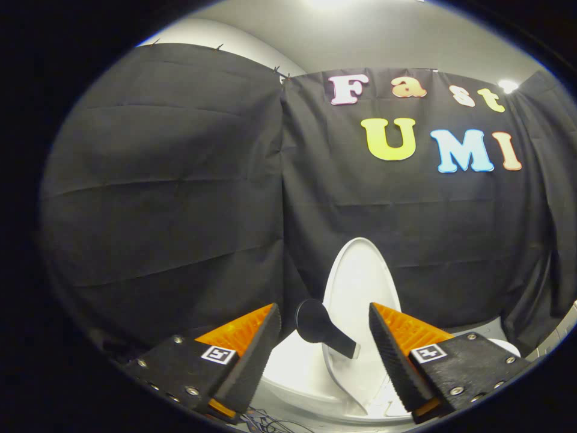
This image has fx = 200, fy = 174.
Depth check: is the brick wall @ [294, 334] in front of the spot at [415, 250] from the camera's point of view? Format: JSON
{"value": null}
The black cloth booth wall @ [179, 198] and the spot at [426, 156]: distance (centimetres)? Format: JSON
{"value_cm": 123.1}
